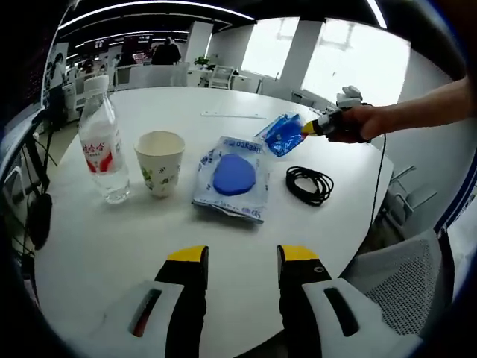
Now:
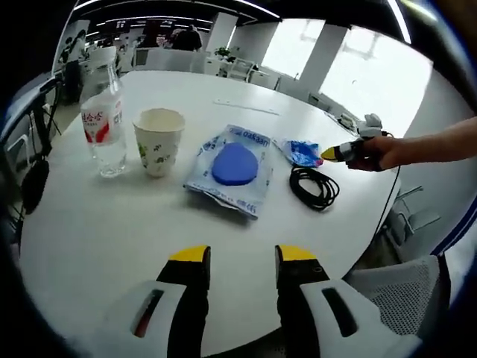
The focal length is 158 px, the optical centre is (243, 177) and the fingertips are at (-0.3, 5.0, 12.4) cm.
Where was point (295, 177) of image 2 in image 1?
[291, 178]
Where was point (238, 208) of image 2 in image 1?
[245, 215]
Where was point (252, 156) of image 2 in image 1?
[248, 164]
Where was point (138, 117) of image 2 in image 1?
[137, 142]
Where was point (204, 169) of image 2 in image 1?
[206, 183]
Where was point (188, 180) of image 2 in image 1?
[194, 196]
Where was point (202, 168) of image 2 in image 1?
[204, 183]
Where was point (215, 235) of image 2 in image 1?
[225, 243]
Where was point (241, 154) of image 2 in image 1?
[238, 163]
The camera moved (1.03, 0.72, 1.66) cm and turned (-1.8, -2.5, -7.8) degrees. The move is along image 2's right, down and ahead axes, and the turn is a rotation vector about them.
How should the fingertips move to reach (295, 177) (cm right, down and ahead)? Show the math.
Same point in image 1: (291, 178)
Lens distortion: small
With the camera's turn undone = (291, 178) rotated by (1.8, 2.5, 7.8) degrees = (298, 180)
Parallax in x = 298 − 295 = 3 px, too small to triangulate
Estimated depth ≈ 29.8 cm
Right of the camera ≈ 10.3 cm
Down from the camera ≈ 0.0 cm
Offset = (right, down, depth) − fingertips = (10.3, 0.0, 29.8) − (-0.3, 5.0, 12.4) = (10.6, -5.0, 17.4) cm
Between the fingers? no
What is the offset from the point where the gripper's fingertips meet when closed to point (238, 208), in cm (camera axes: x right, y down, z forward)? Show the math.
Same point in image 1: (245, 215)
Lens distortion: small
With the camera's turn undone = (245, 215) rotated by (1.8, 2.5, 7.8) degrees = (247, 210)
Parallax in x = 247 − 238 = 9 px, too small to triangulate
Estimated depth ≈ 19.4 cm
Right of the camera = (x − centre x) × depth / focal length = (238 − 243) × 19.4 / 158 = -0.6 cm
Down from the camera = (y − centre y) × depth / focal length = (208 − 177) × 19.4 / 158 = 3.8 cm
Offset = (right, down, depth) − fingertips = (-0.6, 3.8, 19.4) − (-0.3, 5.0, 12.4) = (-0.3, -1.2, 7.0) cm
Between the fingers? no
